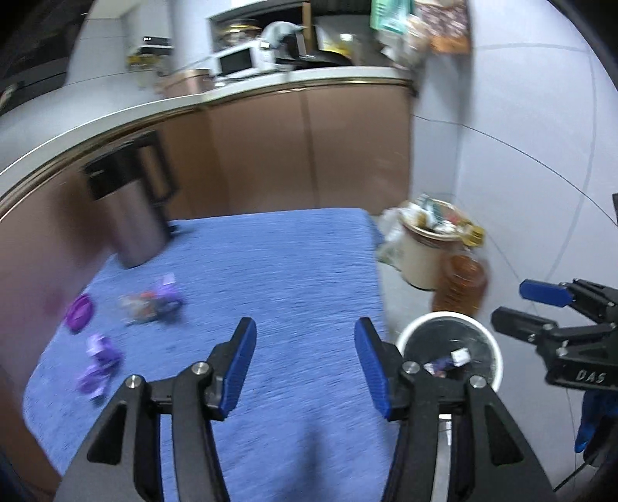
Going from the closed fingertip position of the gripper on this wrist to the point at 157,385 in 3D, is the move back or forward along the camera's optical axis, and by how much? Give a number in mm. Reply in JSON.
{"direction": "back", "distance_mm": 64}

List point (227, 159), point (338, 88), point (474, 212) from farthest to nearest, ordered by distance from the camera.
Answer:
point (227, 159)
point (338, 88)
point (474, 212)

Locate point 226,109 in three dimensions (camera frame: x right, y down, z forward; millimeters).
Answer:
(-354, -664, 860)

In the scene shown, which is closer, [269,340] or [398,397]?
[398,397]

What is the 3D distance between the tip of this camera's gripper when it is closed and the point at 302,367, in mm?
113

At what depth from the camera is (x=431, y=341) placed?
0.487 m

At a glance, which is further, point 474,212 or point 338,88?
point 338,88

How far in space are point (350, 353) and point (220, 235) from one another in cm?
33.4

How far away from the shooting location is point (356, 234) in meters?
0.379

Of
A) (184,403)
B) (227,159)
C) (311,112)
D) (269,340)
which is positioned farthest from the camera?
(227,159)

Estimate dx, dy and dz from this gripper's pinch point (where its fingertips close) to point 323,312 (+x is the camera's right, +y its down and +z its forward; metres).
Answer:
(0.020, 0.027, 0.138)

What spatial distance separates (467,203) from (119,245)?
105.1 centimetres

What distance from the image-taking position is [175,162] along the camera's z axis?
714 millimetres

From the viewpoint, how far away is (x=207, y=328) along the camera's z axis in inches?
10.55

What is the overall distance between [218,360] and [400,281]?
0.923 meters

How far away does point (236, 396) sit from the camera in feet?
0.250

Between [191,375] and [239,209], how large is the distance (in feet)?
3.951

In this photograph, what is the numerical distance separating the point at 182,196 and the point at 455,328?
3.128 ft

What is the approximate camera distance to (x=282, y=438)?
16.1cm

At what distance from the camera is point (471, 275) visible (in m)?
0.595

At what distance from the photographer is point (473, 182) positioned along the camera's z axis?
0.644 meters

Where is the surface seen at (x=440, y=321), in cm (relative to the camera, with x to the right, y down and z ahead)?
(30.0, 13.9, 45.9)

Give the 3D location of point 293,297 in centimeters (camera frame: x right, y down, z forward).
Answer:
(-1.6, 4.8, 29.3)

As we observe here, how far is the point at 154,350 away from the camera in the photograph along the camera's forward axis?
0.244 meters

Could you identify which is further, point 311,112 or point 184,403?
point 311,112

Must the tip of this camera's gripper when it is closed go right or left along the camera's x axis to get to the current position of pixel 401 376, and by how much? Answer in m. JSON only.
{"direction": "right", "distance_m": 0.033}

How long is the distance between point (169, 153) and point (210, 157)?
0.298 m
